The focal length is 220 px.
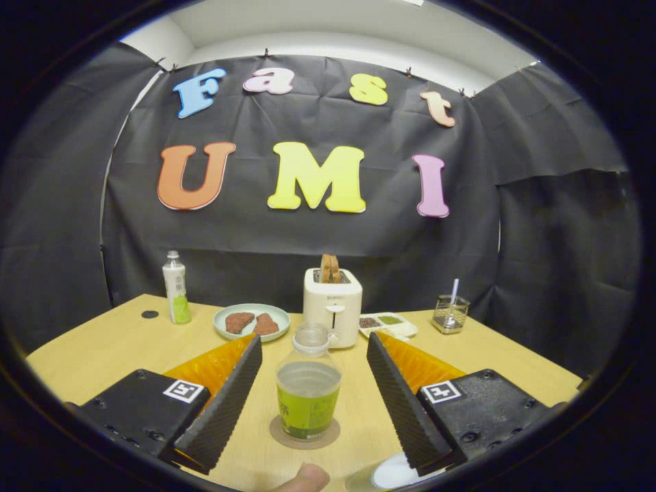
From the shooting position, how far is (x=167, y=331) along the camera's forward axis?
1.315 ft

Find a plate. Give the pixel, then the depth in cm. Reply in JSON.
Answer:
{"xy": [279, 320], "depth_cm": 56.2}

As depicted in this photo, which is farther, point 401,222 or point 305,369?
point 401,222

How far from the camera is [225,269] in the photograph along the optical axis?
680 mm

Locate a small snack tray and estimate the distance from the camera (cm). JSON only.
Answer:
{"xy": [387, 324], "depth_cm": 55.9}

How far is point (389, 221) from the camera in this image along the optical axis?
77.0 cm

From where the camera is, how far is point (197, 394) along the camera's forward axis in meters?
0.06

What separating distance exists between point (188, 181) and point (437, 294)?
1091mm

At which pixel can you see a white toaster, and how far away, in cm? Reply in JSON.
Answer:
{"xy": [333, 303], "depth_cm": 43.7}

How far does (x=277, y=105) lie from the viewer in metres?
0.70

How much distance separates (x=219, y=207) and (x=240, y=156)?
0.23 metres

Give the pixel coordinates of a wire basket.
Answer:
[450,312]

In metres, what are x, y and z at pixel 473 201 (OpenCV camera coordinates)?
(0.673, -0.235, 0.830)

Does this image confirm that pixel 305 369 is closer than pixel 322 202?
Yes

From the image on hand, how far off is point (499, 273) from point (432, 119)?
3.007 ft

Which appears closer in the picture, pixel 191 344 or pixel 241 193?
pixel 191 344

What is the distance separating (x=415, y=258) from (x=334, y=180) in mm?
445

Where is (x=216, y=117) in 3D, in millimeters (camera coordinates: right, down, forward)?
(-442, -608, 657)

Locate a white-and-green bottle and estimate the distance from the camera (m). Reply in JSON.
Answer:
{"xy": [175, 294], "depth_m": 0.444}

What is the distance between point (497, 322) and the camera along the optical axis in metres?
0.77

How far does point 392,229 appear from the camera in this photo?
0.77 m

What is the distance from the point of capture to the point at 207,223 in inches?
26.18

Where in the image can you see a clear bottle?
[308,386]
